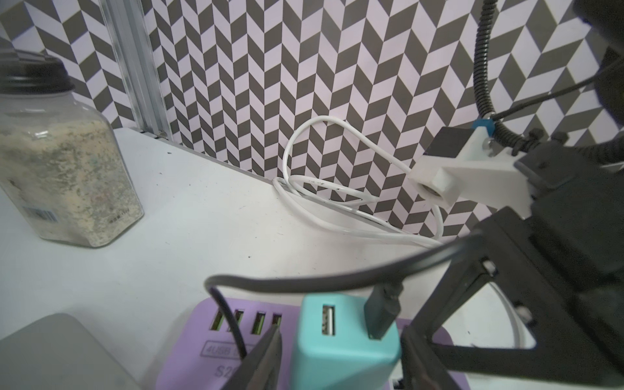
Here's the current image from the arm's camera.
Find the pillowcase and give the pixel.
This photo doesn't show any pillowcase.
